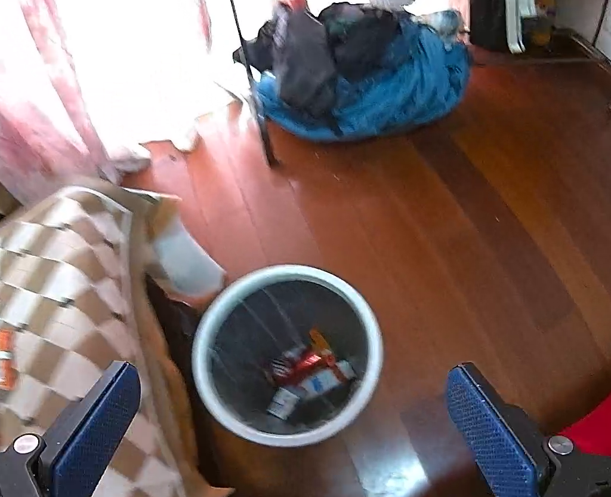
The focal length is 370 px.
[INFO] viewer distance to the point at (90,12) (centimeters): 64.7
[INFO] depth at the point at (186,31) (centimeters): 86.1
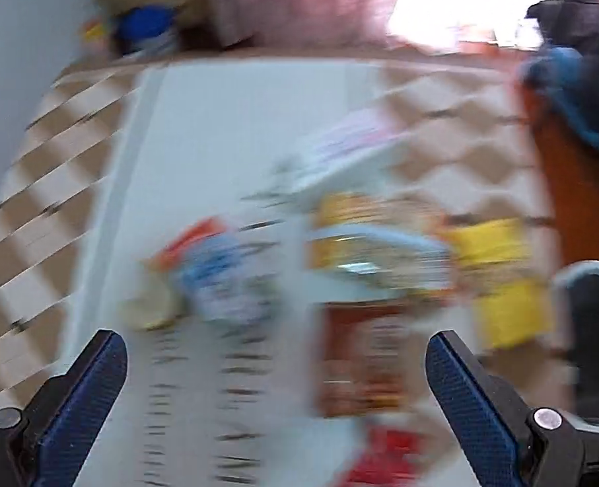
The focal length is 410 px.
[INFO] viewer distance to the point at (291,463) (centimeters): 25.0
[INFO] depth at the point at (517,187) (centimeters): 33.2
